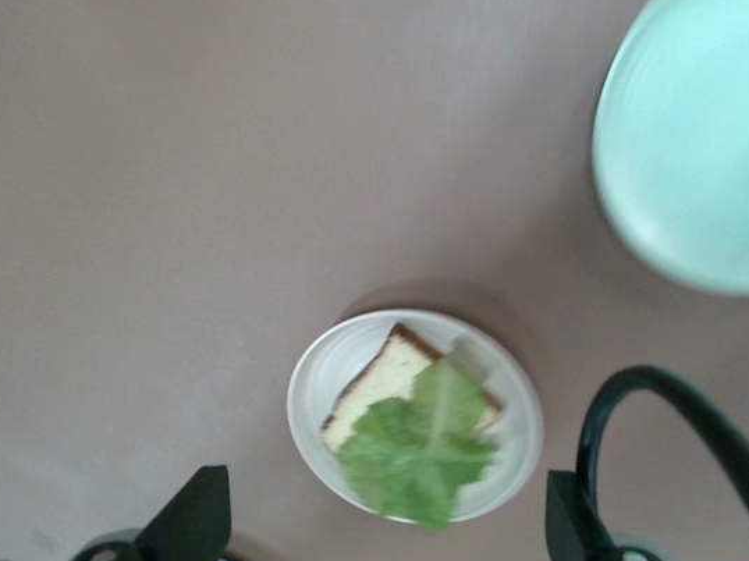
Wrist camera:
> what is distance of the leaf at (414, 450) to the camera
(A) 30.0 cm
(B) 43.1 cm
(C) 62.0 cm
B
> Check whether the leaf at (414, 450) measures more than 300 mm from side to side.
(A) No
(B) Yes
A
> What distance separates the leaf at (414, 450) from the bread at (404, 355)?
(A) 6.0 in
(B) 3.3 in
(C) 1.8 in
B
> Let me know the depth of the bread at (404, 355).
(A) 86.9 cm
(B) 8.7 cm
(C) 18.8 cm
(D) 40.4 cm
D
